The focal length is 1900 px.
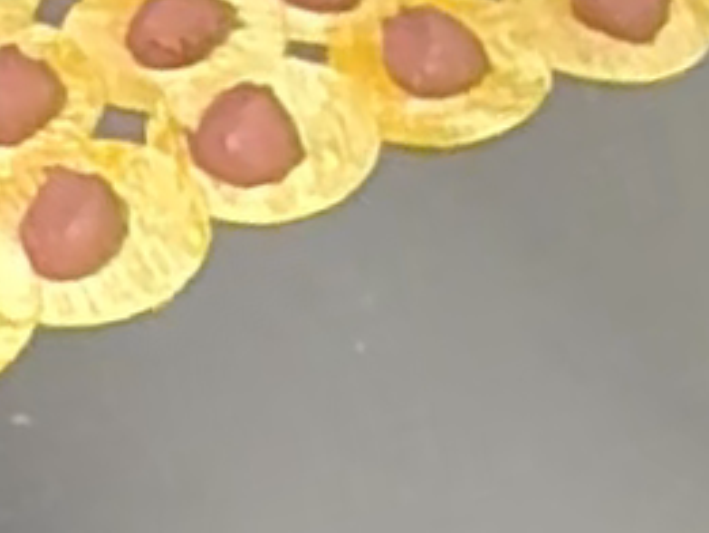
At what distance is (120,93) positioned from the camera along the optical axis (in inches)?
27.82

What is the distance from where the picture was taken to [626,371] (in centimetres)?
62.9

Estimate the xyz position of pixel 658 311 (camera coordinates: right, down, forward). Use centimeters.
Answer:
(10.2, 1.5, 64.3)

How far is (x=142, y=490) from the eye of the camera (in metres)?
0.595

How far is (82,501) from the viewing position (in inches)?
23.29

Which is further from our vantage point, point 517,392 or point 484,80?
point 484,80

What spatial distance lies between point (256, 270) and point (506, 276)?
86 mm

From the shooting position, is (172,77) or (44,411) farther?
(172,77)

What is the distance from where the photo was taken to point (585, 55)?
2.375ft

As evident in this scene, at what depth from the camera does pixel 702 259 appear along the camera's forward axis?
0.655 meters

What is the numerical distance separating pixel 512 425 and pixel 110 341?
138 millimetres

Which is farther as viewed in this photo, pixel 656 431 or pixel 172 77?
pixel 172 77

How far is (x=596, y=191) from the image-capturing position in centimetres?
67.7

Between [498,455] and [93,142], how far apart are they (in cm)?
19.8

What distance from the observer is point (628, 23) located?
0.735 m

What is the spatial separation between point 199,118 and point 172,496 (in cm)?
16.1

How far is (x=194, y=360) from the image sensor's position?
0.628 metres

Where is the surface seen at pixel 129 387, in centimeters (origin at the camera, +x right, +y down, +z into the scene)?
(-7.4, 4.0, 62.3)

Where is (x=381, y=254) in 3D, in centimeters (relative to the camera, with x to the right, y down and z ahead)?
(0.9, -0.4, 65.9)

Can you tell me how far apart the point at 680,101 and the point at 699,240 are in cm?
7.0

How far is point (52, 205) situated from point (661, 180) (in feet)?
0.702
